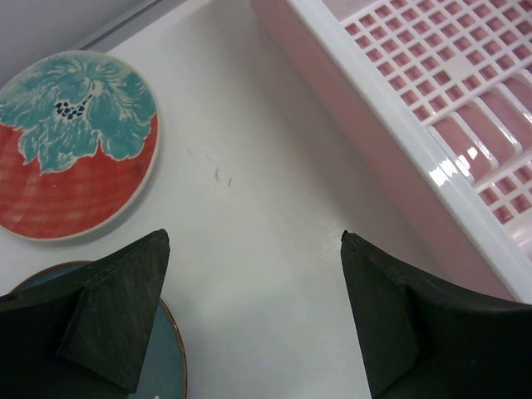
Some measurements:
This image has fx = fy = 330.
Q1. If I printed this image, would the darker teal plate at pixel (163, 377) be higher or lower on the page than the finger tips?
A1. In the image, the darker teal plate at pixel (163, 377) appears lower than the finger tips.

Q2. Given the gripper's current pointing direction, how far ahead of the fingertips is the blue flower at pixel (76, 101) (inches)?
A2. 9.6 inches forward.

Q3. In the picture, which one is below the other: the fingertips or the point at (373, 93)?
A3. In the picture, the fingertips are below the point at (373, 93).

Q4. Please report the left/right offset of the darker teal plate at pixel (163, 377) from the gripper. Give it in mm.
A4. Roughly 89 millimeters left for the darker teal plate at pixel (163, 377).

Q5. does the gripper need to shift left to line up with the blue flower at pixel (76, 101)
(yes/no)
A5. yes

